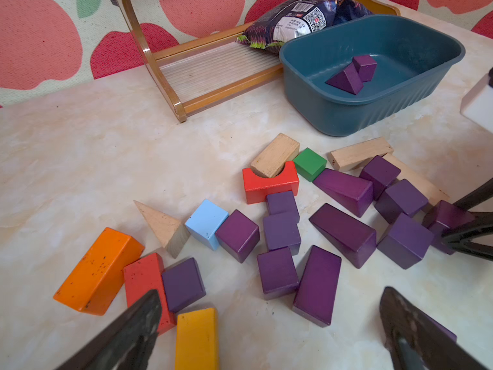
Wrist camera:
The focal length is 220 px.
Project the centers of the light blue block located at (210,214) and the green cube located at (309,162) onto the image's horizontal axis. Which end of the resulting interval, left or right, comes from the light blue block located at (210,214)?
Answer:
Left.
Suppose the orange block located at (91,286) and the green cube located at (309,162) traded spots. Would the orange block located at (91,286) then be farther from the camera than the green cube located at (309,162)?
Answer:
Yes.
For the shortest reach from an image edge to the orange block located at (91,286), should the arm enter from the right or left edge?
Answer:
Left.
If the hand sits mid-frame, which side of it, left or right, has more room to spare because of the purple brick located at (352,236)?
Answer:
Left.
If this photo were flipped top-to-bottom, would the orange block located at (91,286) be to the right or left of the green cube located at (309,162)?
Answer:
Left.
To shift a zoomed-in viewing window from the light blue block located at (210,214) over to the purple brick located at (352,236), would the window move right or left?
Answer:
Right.
